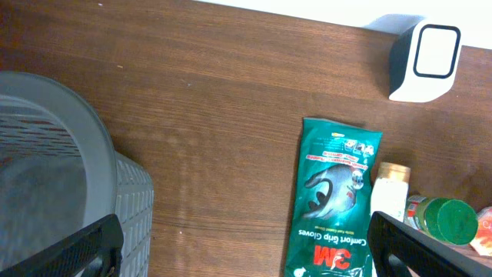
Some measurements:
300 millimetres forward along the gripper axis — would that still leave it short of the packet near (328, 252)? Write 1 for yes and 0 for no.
0
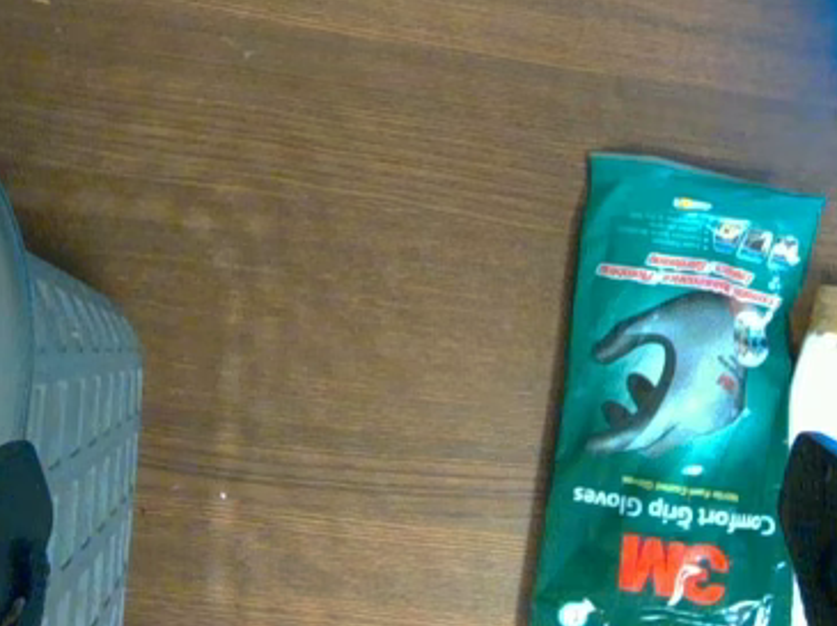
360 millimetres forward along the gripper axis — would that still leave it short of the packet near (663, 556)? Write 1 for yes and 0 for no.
0
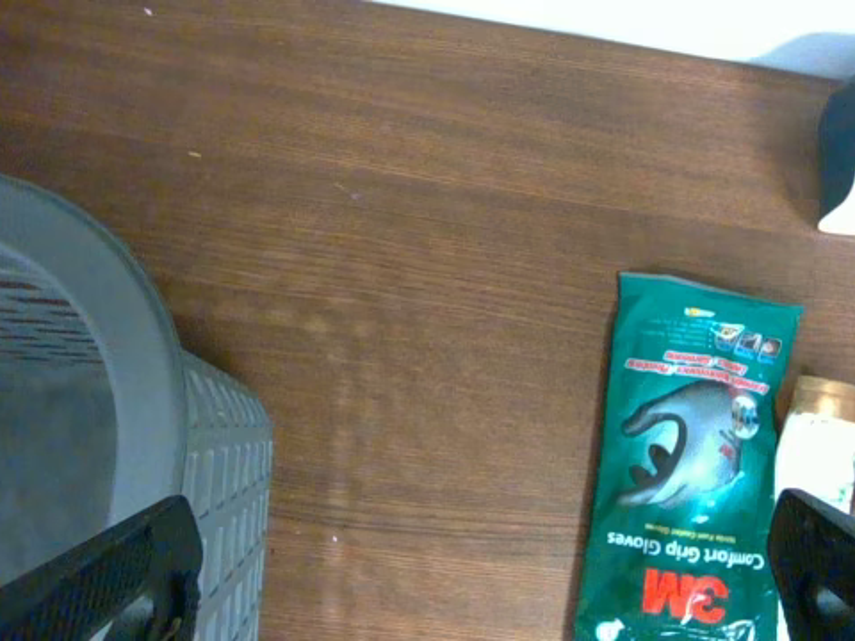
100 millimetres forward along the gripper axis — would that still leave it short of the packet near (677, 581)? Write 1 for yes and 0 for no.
1
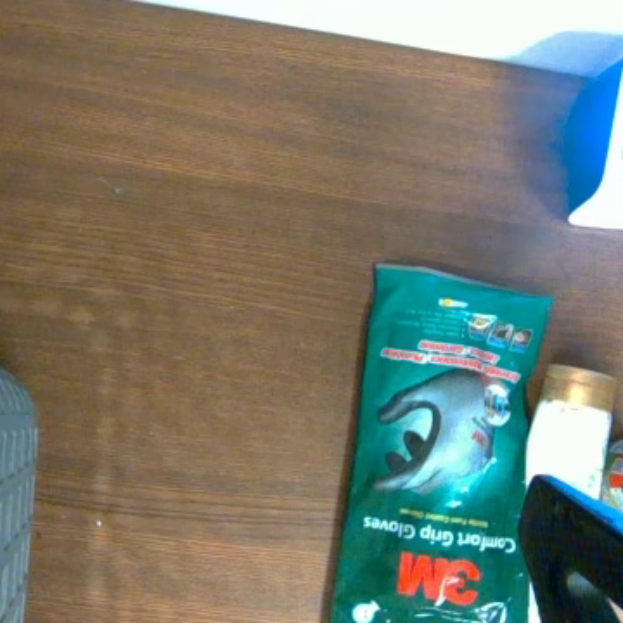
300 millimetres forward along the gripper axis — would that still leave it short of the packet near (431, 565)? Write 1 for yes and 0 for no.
0
